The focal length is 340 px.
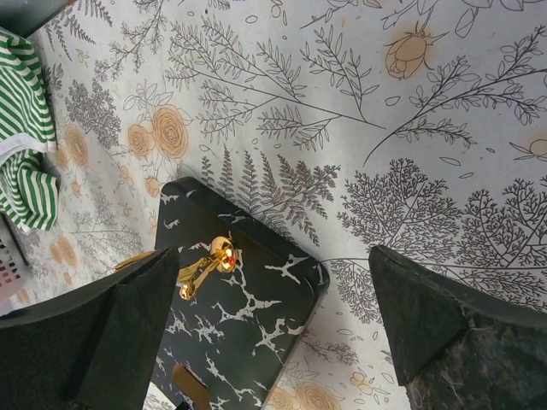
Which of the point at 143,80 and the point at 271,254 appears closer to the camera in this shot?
the point at 271,254

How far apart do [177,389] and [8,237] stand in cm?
39.2

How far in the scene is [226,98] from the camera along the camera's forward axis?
212 millimetres

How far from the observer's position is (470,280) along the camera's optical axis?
0.166 m

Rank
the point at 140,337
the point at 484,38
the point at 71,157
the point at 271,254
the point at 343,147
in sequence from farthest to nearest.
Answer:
the point at 71,157 → the point at 271,254 → the point at 343,147 → the point at 484,38 → the point at 140,337

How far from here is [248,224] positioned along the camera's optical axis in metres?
0.225

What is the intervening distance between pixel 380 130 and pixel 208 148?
0.121m

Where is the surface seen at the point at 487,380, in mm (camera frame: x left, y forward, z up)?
(-43, 68, -35)

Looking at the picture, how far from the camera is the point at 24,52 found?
0.298 meters

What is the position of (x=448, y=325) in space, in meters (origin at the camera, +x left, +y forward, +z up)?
(-0.042, 0.082, -0.029)

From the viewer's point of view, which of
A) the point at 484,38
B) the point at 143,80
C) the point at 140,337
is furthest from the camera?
the point at 143,80

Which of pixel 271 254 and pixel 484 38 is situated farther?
pixel 271 254

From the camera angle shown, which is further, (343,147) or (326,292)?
(326,292)

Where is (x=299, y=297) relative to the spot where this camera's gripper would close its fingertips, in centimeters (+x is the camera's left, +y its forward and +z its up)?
(-1.5, 5.7, -3.6)

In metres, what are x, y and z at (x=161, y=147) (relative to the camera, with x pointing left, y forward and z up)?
(0.090, 0.262, 0.048)

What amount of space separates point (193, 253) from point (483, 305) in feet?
0.675

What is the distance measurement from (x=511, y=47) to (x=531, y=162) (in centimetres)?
4.7

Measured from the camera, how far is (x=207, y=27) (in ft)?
0.665

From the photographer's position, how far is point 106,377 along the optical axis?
8.6cm

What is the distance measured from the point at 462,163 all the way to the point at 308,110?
0.082 meters

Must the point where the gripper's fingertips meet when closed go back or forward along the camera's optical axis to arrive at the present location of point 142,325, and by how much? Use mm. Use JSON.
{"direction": "back", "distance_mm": 41}

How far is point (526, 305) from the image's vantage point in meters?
0.156

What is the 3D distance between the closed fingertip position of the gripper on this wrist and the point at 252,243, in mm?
68

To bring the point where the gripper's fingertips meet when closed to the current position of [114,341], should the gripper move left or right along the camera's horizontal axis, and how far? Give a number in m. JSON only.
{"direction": "left", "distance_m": 0.043}

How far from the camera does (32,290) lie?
1.894ft

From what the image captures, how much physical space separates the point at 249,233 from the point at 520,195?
14.6 cm

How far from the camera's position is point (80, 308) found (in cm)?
7.7
